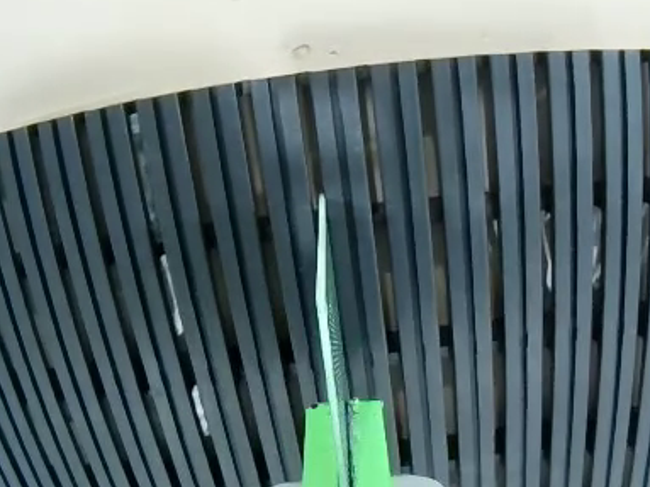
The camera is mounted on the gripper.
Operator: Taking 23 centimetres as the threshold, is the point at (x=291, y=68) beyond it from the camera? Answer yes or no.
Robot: no
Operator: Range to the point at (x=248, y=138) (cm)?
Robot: 16.8 centimetres
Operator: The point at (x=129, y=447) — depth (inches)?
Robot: 7.7 inches
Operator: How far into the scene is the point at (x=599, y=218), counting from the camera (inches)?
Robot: 6.7 inches
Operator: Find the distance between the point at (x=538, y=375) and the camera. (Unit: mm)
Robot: 183 millimetres
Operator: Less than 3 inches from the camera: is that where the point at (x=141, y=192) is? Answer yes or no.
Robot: no
